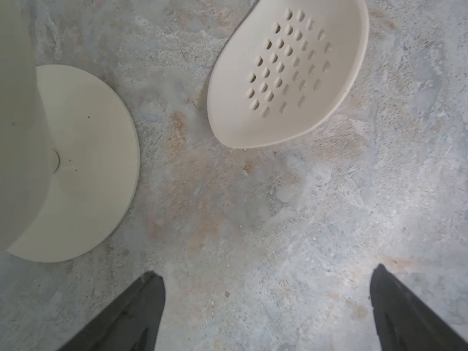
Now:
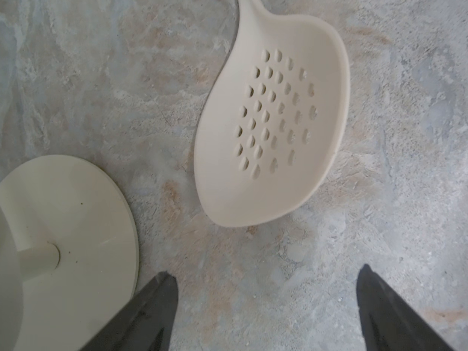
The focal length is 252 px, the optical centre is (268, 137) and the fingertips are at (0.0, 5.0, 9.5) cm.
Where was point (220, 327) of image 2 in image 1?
[205, 248]
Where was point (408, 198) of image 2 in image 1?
[386, 164]
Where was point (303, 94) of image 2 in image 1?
[319, 52]
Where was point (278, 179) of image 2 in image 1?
[286, 118]
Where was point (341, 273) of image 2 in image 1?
[320, 217]
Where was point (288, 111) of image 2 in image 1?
[302, 64]
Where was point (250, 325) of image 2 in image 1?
[233, 250]
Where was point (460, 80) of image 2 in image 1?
[447, 73]
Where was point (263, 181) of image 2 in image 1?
[271, 119]
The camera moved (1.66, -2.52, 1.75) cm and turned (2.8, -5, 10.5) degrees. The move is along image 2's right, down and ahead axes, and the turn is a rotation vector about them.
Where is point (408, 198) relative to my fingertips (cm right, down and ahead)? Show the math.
Match in image 1: (386, 164)
Lens distortion: small
Without the rotation = (386, 164) rotated by (-2.8, 5, -10.5) degrees = (419, 153)
Shift in y = 153 - 198 = -45 px
Pixels from centre = 153 - 137 = 16 px
Depth = (focal length × move down - pixels from centre × move ahead) / shift = (252 × (-2.52) - 16 × 1.75) / (-45) = (-635.04 - 28) / (-45) = -663.04 / (-45) = 14.7 cm
Right of the camera ≈ 8.2 cm
Down from the camera ≈ 3.4 cm
From the fingertips = (right, down, depth) - fingertips = (8.2, 3.4, 14.7) - (0.0, 5.0, 9.5) = (8.2, -1.6, 5.2) cm
Would the fingertips close on that exact spot? no
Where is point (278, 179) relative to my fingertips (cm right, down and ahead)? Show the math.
Match in image 1: (286, 118)
Lens distortion: small, but non-square pixels can throw off triangulation
Depth by eye ≈ 13.6 cm
Right of the camera ≈ 0.6 cm
Down from the camera ≈ 2.1 cm
From the fingertips = (right, down, depth) - fingertips = (0.6, 2.1, 13.6) - (0.0, 5.0, 9.5) = (0.6, -2.9, 4.1) cm
Would the fingertips close on that exact spot? no
